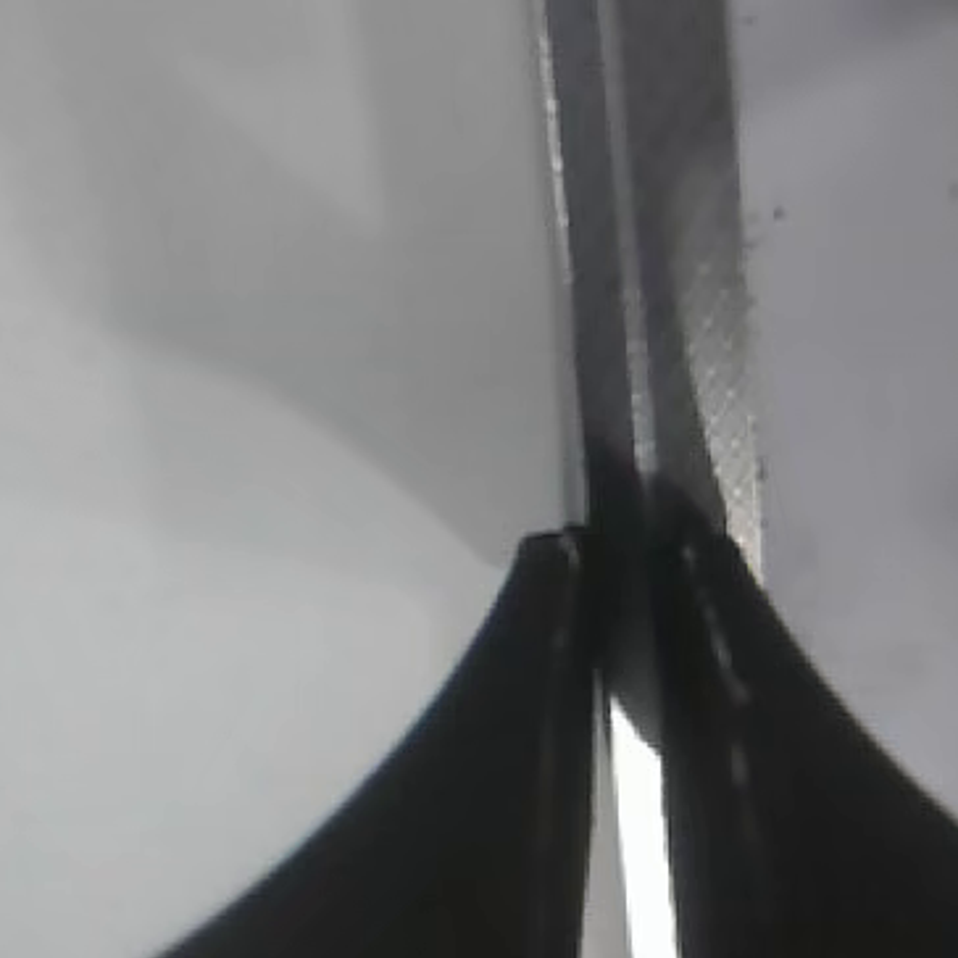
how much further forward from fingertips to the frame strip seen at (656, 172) 3.1 cm
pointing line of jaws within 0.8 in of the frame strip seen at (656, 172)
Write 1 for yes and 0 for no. 0
